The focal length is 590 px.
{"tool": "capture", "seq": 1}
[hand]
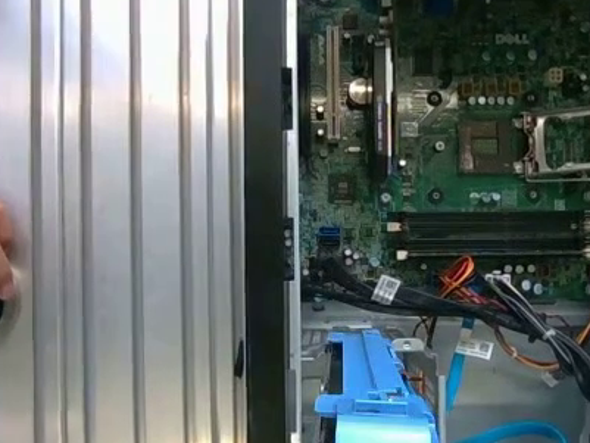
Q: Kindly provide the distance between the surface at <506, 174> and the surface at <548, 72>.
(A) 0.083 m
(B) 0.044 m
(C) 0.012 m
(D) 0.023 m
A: A
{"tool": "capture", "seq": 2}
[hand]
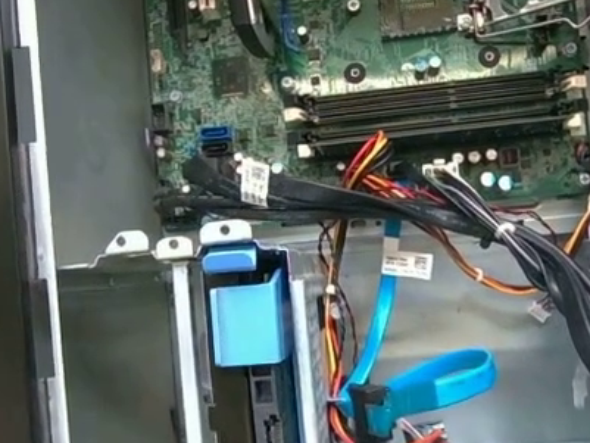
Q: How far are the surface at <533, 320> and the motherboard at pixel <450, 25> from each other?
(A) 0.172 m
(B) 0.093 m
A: A
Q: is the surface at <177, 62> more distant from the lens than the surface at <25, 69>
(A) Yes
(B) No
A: A
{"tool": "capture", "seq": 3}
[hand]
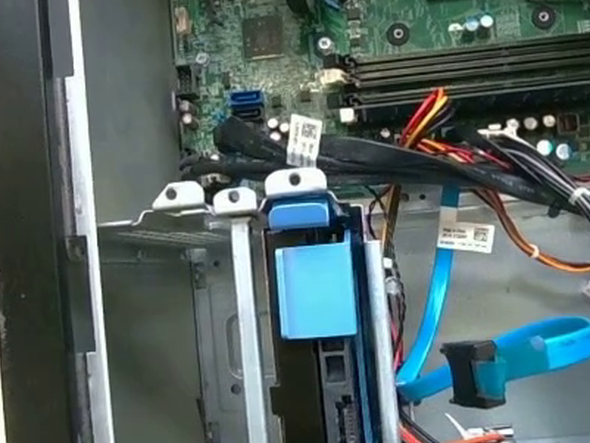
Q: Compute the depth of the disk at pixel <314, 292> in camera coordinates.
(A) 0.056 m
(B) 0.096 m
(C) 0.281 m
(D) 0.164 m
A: D
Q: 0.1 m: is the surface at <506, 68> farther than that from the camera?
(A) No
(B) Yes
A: B
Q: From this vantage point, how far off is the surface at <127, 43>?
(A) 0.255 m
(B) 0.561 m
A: A
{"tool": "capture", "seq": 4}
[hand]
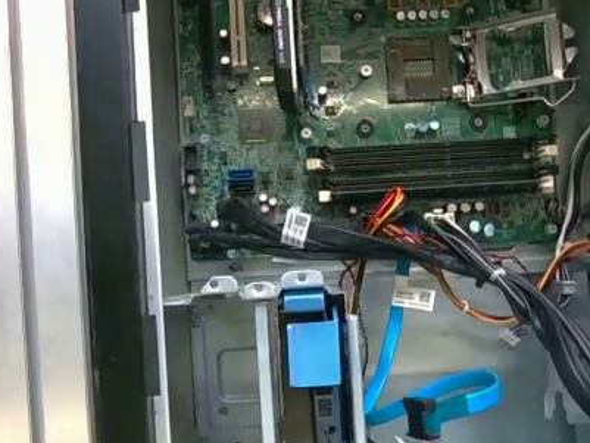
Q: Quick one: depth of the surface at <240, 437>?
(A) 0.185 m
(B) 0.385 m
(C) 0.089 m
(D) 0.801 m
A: B
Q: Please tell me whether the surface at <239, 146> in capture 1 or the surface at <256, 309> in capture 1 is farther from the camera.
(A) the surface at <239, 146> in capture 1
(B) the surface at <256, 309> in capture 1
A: A
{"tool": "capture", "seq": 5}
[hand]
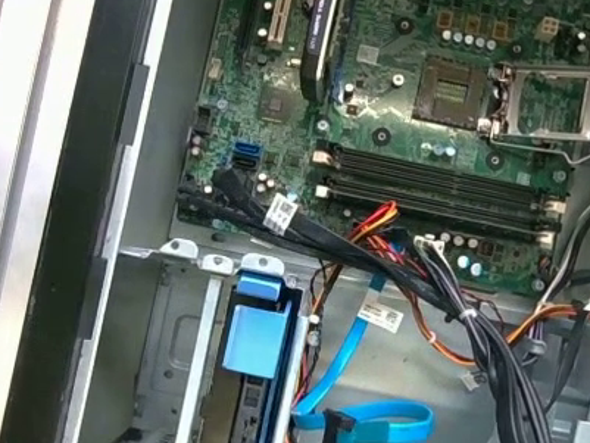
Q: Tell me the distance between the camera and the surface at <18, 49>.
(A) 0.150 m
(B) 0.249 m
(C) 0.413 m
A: C
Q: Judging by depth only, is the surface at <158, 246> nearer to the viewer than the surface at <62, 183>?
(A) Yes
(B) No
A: B
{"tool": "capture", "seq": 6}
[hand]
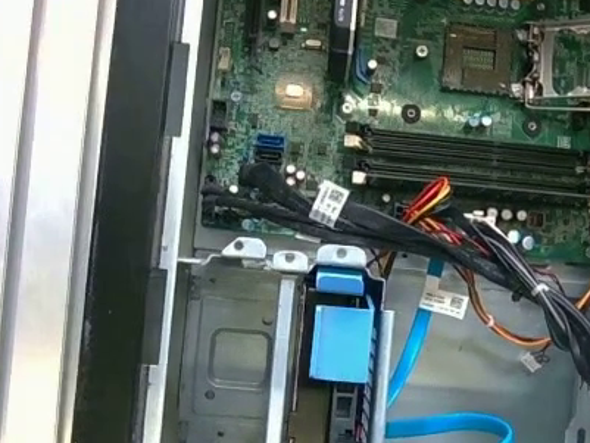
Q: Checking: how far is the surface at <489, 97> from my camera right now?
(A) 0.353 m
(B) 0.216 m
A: A
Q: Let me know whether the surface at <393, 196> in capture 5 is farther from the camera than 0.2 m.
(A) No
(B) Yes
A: B
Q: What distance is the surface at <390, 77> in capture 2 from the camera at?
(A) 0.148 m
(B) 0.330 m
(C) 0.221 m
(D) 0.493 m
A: B
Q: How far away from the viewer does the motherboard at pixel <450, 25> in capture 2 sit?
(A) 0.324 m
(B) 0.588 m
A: A
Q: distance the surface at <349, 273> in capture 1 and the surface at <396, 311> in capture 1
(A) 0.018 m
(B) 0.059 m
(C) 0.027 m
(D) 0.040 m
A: D
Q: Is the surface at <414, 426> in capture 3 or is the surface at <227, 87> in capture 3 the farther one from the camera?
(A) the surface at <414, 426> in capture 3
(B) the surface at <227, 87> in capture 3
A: B
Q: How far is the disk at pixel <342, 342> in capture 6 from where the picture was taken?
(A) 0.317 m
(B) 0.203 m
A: B
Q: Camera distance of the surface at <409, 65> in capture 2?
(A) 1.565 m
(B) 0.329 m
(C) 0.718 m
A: B
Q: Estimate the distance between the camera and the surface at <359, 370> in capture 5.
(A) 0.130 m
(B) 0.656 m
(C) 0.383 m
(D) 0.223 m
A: C
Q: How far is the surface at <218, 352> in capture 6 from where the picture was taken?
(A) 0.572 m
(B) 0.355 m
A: B
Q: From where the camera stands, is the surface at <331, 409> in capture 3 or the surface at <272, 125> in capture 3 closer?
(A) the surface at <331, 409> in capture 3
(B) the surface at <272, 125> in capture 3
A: A
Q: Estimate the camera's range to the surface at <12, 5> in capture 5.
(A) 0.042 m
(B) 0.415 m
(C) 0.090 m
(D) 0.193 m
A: B
